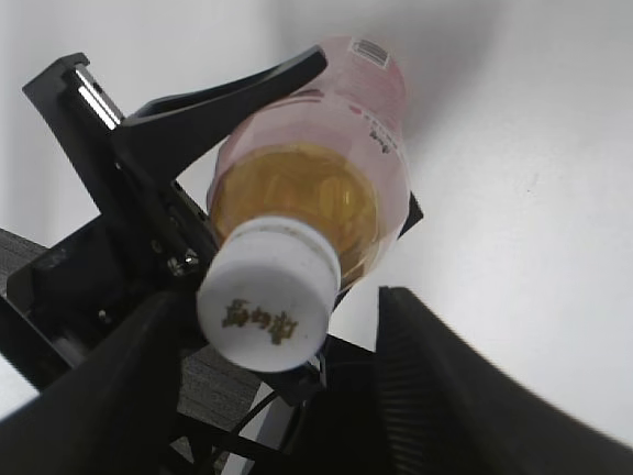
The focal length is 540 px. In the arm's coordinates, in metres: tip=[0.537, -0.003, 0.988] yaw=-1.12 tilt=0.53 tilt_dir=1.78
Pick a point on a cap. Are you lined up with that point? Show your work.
Cap: at (263, 296)
Where the gripper would land: (278, 326)
Offset right in the picture ≈ 0.004 m
Offset up in the picture ≈ 0.013 m
Picture right, in the arm's axes = (cos(yaw), sin(yaw)) = (cos(-1.12), sin(-1.12)) = (0.436, -0.900)
Picture up, in the arm's axes = (-sin(yaw), cos(yaw)) = (0.900, 0.436)
Move = offset right * picture right + offset up * picture up = 0.004 * (0.436, -0.900) + 0.013 * (0.900, 0.436) = (0.013, 0.002) m
New position = tip + move = (0.537, -0.003) + (0.013, 0.002) = (0.550, -0.001) m
Distance to move = sqrt(0.013^2 + 0.002^2) = 0.013 m
Lined up (within 0.02 m)? 0.013 < 0.02, so yes
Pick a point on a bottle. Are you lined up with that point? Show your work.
Bottle: at (315, 179)
Where the gripper would land: (278, 326)
Offset right in the picture ≈ 0.000 m
Offset up in the picture ≈ 0.029 m
Picture right, in the arm's axes = (cos(yaw), sin(yaw)) = (cos(-1.12), sin(-1.12)) = (0.436, -0.900)
Picture up, in the arm's axes = (-sin(yaw), cos(yaw)) = (0.900, 0.436)
Move = offset right * picture right + offset up * picture up = 0.000 * (0.436, -0.900) + 0.029 * (0.900, 0.436) = (0.026, 0.013) m
New position = tip + move = (0.537, -0.003) + (0.026, 0.013) = (0.563, 0.010) m
Distance to move = sqrt(0.026^2 + 0.013^2) = 0.029 m
Lined up (within 0.02 m)? 0.029 >= 0.02, so no
